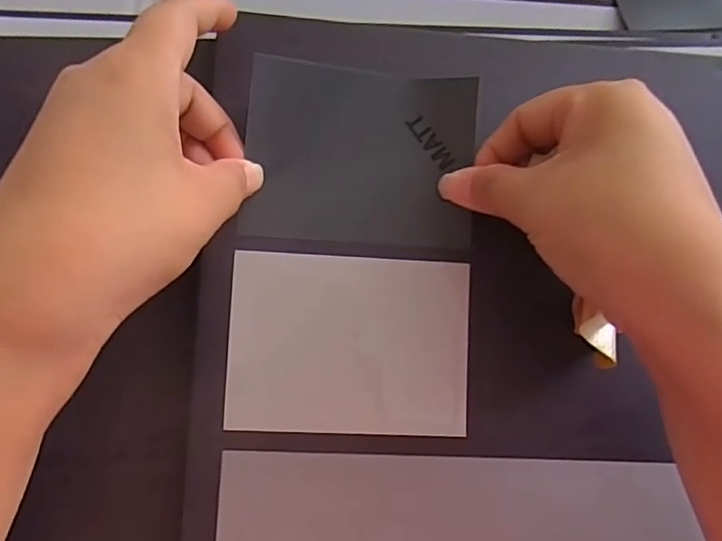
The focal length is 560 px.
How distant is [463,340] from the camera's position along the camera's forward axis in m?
0.262

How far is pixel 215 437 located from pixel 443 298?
12.1 cm

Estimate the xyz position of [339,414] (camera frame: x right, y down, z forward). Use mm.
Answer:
(-10, 68, 261)

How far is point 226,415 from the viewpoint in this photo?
243 millimetres

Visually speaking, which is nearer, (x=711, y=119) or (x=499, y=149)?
(x=499, y=149)

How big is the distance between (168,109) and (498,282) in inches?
6.37

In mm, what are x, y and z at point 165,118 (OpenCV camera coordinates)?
(-64, -50, 180)

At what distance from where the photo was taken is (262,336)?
25.4cm

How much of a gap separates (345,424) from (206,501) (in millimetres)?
69

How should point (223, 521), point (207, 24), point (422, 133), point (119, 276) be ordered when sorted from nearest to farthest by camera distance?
point (119, 276), point (207, 24), point (223, 521), point (422, 133)

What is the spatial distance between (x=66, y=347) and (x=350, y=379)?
0.444ft

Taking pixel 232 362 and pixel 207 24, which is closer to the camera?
pixel 207 24

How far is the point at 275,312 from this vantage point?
0.842 ft

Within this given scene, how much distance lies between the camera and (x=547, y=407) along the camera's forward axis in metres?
0.255

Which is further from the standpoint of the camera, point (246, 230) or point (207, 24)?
point (246, 230)

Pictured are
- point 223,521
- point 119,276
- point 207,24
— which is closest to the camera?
point 119,276

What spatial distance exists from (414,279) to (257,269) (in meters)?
0.074

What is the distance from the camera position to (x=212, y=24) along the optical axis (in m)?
0.220

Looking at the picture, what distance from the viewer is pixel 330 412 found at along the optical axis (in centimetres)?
26.0

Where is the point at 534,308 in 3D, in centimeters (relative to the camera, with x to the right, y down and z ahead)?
(7.9, 1.8, 26.0)

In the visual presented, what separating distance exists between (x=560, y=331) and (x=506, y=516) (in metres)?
0.091

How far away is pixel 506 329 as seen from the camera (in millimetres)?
262

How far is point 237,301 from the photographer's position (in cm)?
24.9
